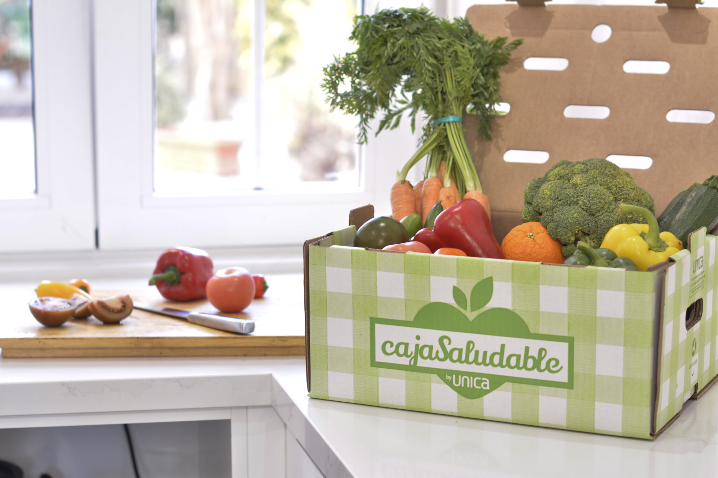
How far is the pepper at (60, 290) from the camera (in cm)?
215.0
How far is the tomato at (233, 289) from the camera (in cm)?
208.3
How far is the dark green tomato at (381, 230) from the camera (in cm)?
179.5
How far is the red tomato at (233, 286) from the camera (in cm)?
208.3
